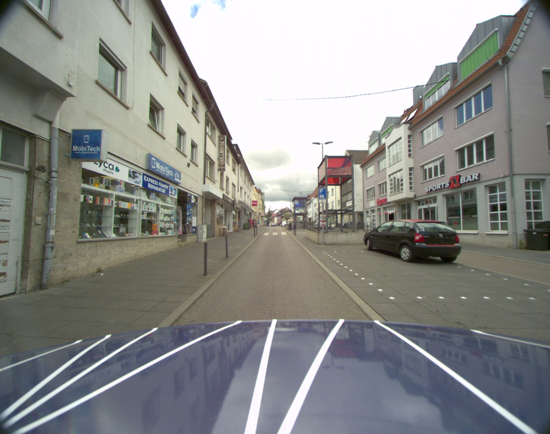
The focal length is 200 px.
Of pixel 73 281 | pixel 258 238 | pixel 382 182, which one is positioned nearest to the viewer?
pixel 73 281

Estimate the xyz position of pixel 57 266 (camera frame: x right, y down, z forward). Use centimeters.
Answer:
(-468, 106, 425)

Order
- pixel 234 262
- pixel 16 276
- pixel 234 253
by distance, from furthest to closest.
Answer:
pixel 234 253 → pixel 234 262 → pixel 16 276

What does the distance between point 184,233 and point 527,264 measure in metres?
15.0

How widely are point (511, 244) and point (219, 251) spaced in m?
15.4

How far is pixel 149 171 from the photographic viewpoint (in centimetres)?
729

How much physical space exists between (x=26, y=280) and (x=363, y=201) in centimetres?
3008

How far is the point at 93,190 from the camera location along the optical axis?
205 inches

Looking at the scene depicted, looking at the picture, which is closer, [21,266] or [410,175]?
[21,266]

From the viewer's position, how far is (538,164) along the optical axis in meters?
10.3

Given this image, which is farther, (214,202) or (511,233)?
(214,202)

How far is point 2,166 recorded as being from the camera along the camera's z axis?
149 inches

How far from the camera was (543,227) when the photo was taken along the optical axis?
974 cm

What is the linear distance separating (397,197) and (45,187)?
2227 cm

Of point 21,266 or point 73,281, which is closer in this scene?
point 21,266

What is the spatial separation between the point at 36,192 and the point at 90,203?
3.92 ft

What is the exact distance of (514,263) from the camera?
752cm

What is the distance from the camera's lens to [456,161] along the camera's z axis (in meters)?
13.7

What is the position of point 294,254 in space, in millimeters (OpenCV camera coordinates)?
(936, 1767, 9220)

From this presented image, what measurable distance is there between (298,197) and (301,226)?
265 inches

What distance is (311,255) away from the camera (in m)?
8.73

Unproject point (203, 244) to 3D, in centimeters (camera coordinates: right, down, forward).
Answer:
(-430, 167, 1192)

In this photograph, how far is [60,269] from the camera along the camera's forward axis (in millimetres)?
4312
